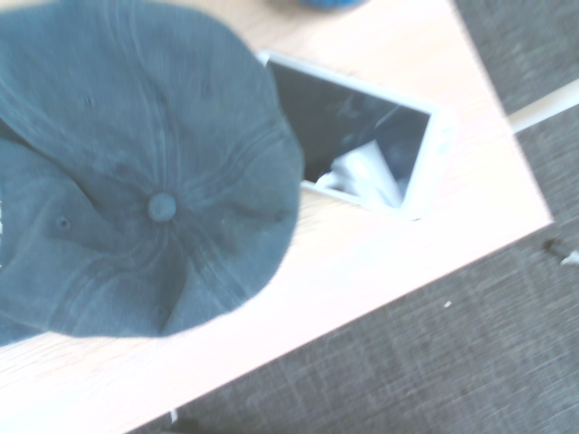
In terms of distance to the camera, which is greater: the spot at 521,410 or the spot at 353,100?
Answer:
spot at 521,410
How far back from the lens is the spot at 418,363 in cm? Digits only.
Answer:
105.4
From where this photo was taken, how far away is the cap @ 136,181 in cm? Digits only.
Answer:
30.6
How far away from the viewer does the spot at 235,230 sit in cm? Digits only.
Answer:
26.5
